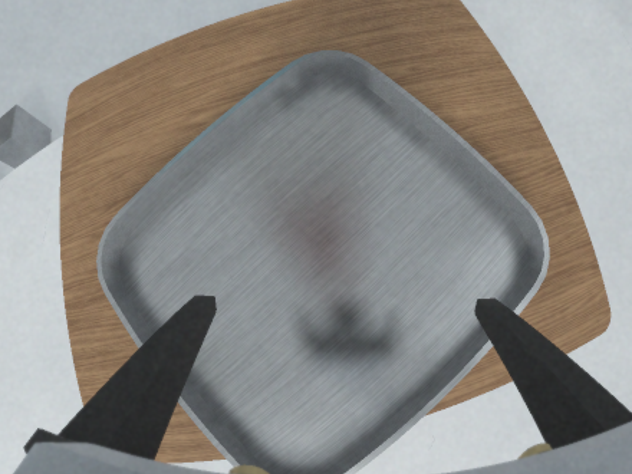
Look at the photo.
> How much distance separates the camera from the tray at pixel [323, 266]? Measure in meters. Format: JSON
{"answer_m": 0.236}
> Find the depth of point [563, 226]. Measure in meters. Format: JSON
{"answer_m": 0.228}
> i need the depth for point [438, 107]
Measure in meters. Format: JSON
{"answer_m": 0.260}
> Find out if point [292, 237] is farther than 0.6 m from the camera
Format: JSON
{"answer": false}
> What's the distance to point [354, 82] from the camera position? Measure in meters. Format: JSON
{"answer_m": 0.268}
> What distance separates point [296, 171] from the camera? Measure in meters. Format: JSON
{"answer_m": 0.253}
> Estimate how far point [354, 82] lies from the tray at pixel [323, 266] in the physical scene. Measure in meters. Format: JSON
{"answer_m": 0.155}
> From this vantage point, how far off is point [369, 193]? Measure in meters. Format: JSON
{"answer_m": 0.245}
